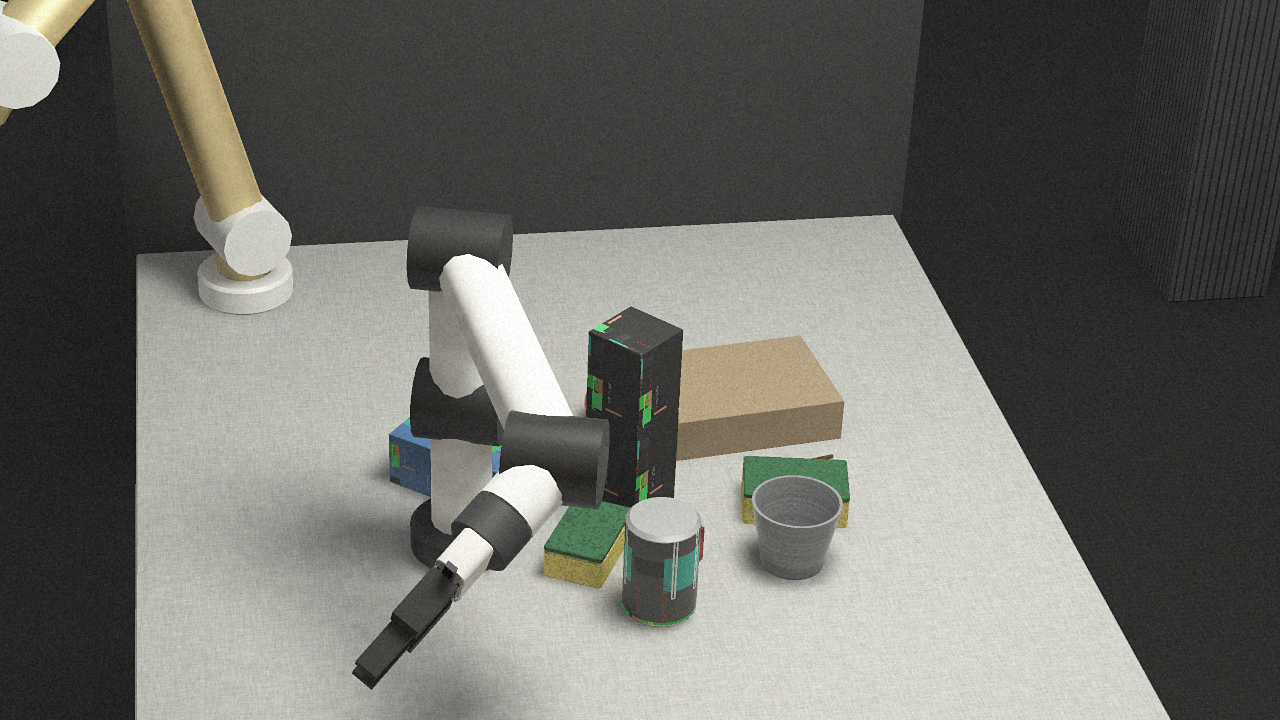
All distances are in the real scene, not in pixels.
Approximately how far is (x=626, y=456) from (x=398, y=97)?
2.165 ft

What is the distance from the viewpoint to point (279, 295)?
2.83 m

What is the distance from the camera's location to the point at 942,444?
2643 millimetres

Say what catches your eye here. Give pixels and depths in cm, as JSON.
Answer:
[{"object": "can", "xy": [661, 561], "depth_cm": 230.2}, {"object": "sponge", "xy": [586, 544], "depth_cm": 239.6}]

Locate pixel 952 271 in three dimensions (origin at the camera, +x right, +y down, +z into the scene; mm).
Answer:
(550, -156, 4201)

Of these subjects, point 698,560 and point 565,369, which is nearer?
point 698,560

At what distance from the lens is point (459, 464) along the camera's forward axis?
7.741 feet

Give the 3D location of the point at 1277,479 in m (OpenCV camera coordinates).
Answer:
(0.984, 0.184, 3.686)

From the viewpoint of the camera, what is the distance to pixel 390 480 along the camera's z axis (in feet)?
8.33

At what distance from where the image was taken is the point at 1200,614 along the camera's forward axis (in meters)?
3.39

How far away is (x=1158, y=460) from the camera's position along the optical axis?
3719mm

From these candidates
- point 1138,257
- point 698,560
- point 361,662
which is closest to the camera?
point 361,662

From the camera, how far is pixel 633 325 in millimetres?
2426

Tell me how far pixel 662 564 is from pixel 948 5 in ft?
10.24

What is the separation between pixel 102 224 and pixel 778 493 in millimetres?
2125

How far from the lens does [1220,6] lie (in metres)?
3.84

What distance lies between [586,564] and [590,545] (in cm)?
2.1

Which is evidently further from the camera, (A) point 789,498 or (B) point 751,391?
(B) point 751,391
